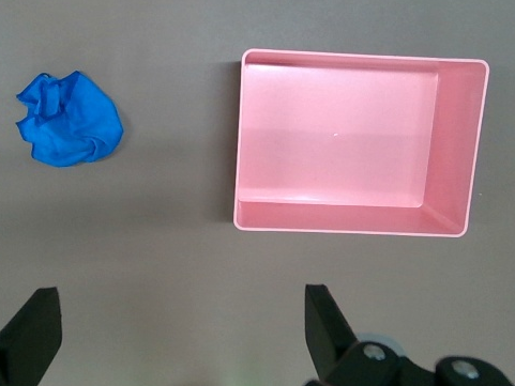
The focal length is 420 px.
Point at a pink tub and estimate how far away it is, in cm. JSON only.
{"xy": [359, 143], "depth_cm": 64.2}
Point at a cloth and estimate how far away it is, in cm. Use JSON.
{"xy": [71, 125], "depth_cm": 62.0}
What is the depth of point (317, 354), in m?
0.134
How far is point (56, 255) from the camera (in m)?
0.675
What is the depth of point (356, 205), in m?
0.659
